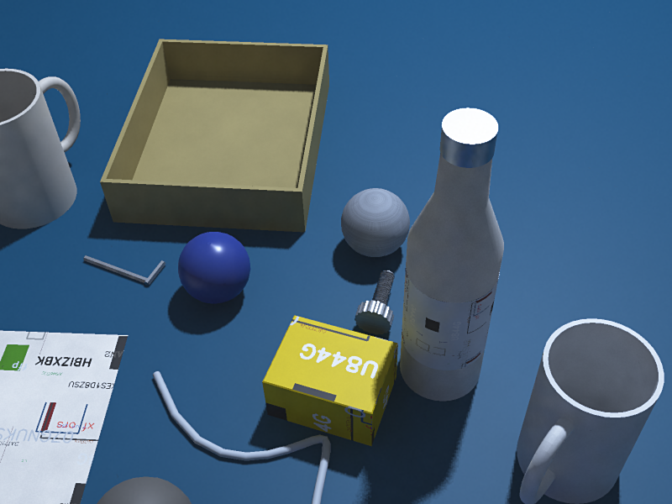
relative depth the ball at <375, 223> wrt the box at <331, 380>: 9 centimetres
the tray at <222, 137> vs the mug at <590, 437> farther: The tray
sensor-to-surface at <48, 480> distance: 56 centimetres
